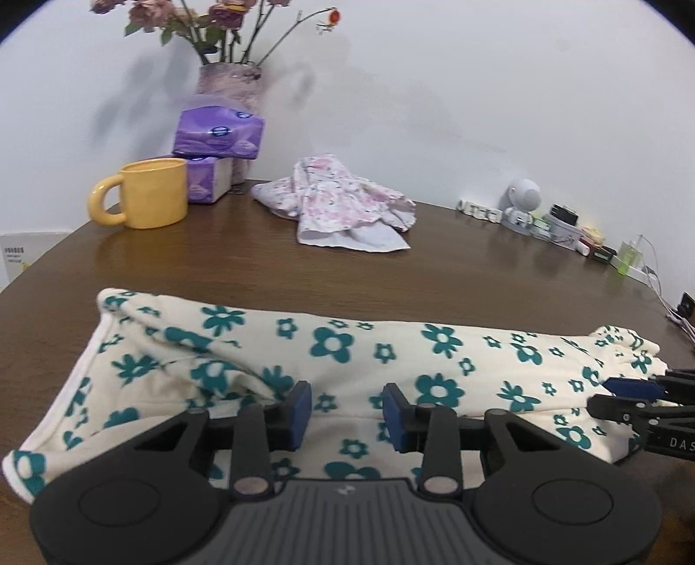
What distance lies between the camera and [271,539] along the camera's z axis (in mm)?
45

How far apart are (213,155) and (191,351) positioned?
0.37 meters

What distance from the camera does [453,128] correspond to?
61.4 cm

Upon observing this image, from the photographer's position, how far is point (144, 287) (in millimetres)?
241

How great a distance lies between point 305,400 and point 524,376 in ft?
0.56

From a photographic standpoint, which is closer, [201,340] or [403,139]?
[201,340]

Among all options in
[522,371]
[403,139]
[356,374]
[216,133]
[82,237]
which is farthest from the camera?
[403,139]

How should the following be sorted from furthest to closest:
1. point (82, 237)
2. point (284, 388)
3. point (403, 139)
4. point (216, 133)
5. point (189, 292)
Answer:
point (403, 139), point (216, 133), point (82, 237), point (189, 292), point (284, 388)

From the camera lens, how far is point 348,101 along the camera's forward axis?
572mm

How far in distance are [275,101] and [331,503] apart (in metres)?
0.72

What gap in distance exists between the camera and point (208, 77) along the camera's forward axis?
419mm

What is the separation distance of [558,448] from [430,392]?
11.9cm

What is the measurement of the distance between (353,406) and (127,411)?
4.66 inches

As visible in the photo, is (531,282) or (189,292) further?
(531,282)

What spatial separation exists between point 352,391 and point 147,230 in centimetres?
33.6

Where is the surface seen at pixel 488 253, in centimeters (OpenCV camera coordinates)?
(22.8, -10.0, 48.0)

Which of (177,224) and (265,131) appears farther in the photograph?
(265,131)

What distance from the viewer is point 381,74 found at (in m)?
0.54

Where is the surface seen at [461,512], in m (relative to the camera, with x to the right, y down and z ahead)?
(0.022, 0.038, 0.051)

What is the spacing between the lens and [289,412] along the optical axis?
0.335 ft

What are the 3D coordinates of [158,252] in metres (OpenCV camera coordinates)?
(-0.200, -0.067, 0.296)

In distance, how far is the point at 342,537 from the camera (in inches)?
1.81

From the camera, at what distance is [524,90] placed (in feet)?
1.80
